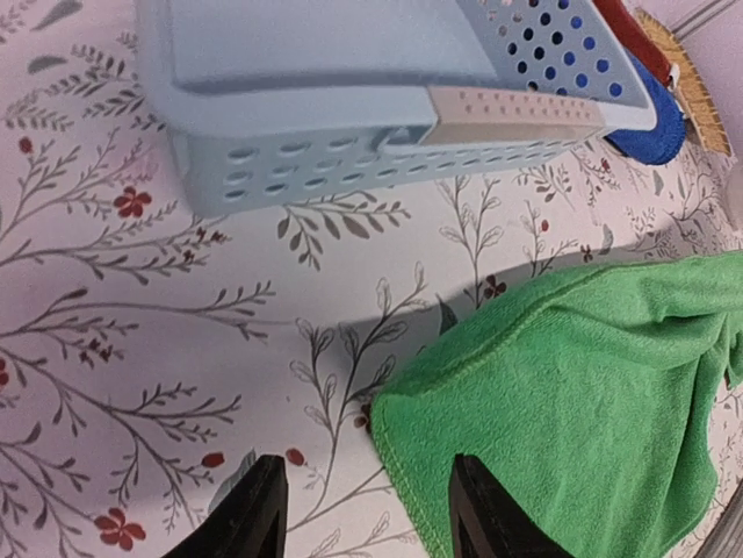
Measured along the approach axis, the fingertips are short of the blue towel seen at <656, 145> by 18.6 centimeters.
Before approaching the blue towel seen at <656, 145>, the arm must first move 21.3 centimeters right and 7.4 centimeters up.
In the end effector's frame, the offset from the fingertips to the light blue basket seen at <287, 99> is 1.7 centimeters left, 8.7 centimeters up and 2.1 centimeters forward.
